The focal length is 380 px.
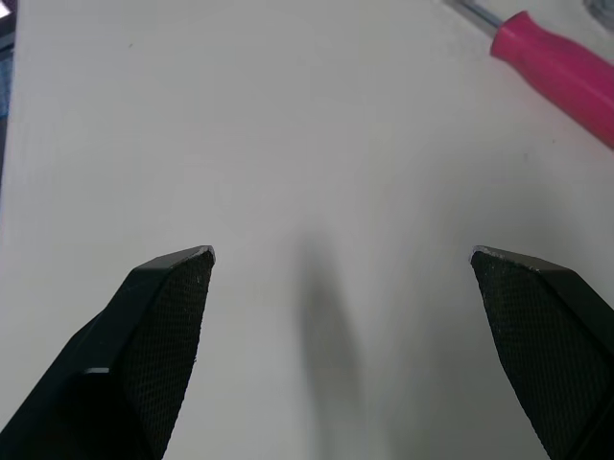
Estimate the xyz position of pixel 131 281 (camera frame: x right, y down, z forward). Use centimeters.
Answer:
(-3.2, 0.9, 7.0)

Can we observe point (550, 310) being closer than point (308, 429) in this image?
Yes

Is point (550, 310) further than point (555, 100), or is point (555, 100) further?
point (555, 100)

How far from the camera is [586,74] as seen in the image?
0.504 ft

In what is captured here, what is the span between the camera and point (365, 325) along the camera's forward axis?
14.4cm

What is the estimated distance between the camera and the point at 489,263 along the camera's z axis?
91 mm

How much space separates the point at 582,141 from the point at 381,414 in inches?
5.57

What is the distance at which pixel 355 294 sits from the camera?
0.490ft

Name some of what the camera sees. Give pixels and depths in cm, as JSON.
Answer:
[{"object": "pink screwdriver", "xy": [562, 67], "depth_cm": 15.7}]

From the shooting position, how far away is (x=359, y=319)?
0.477ft

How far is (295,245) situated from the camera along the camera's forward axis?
0.527 feet

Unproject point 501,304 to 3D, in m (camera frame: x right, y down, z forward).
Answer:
(0.044, 0.016, 0.085)

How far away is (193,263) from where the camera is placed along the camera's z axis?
0.282ft

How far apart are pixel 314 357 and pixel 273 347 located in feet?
0.05

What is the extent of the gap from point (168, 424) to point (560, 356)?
71 millimetres

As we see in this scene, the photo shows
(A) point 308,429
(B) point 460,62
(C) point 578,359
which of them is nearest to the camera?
(C) point 578,359

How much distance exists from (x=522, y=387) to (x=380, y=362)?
6.6 centimetres

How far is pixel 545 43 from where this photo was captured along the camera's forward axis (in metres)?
0.16
